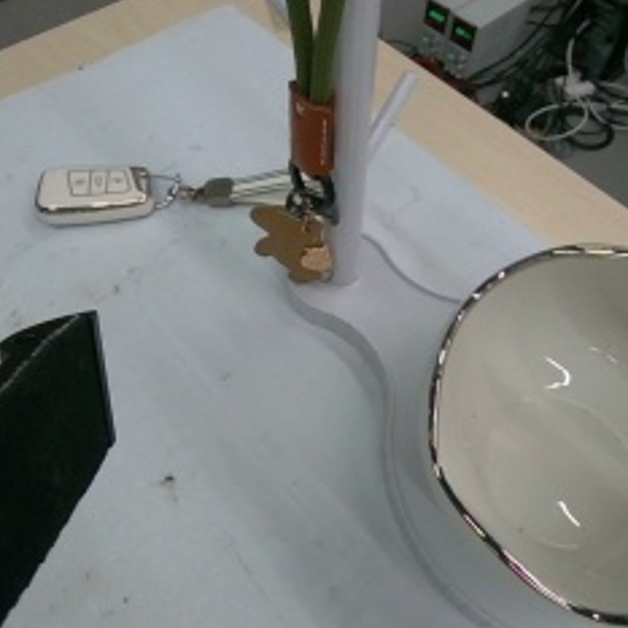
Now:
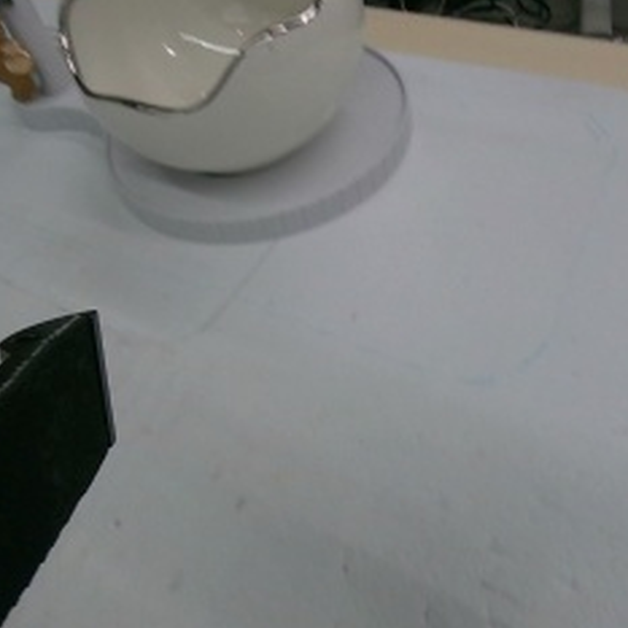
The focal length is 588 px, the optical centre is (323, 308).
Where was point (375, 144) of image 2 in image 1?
out of view
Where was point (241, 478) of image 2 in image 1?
out of view
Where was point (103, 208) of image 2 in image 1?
[364, 497]
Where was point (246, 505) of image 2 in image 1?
out of view
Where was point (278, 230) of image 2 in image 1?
out of view
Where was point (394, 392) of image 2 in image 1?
out of view
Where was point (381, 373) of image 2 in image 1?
out of view
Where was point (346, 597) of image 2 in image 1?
out of view
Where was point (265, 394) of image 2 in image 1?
out of view
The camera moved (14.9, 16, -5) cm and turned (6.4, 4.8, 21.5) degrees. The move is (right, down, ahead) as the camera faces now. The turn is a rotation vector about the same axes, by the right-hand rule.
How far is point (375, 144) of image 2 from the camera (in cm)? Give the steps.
In image 1: out of view, so can't triangulate
Estimated depth ~ 29.1 cm
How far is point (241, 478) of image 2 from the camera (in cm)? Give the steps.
In image 1: out of view, so can't triangulate
Estimated depth ~ 21.0 cm
